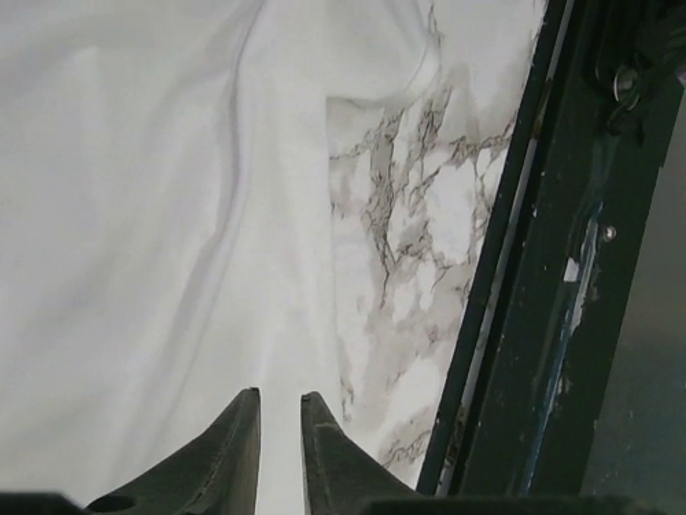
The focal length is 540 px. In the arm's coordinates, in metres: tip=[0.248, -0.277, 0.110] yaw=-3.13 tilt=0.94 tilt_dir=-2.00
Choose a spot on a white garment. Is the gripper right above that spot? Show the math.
White garment: pixel (96, 243)
Spot straight below the gripper: (181, 370)
Offset right in the picture ≈ -0.033 m
Offset up in the picture ≈ 0.050 m
Picture right, in the arm's axes = (cos(yaw), sin(yaw)) = (cos(-3.13), sin(-3.13)) = (-1.000, -0.012)
Picture up, in the arm's axes = (-sin(yaw), cos(yaw)) = (0.012, -1.000)
Move = offset right · picture right + offset up · picture up = -0.033 · (-1.000, -0.012) + 0.050 · (0.012, -1.000) = (0.034, -0.050) m
New position = tip + move = (0.248, -0.277) + (0.034, -0.050) = (0.282, -0.327) m
Distance to move = √(0.034² + (-0.050)²) = 0.060 m
Lined up (within 0.02 m)? 0.060 ≥ 0.02, so no
